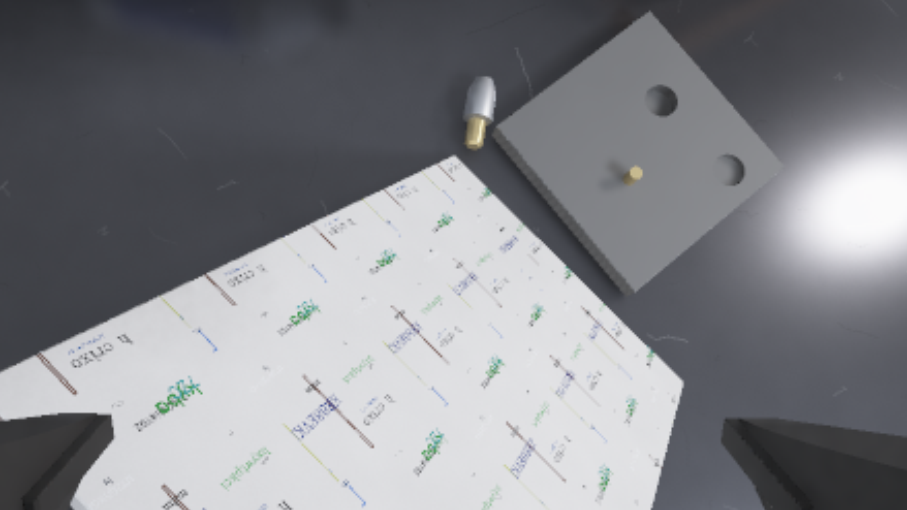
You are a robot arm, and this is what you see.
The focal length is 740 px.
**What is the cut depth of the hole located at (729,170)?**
0.004 metres

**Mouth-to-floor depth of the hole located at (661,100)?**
0.007 metres

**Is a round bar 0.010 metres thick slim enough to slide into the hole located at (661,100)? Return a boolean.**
True

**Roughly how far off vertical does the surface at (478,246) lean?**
42°

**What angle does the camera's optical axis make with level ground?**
75°

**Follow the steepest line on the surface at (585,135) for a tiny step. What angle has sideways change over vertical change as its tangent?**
90°

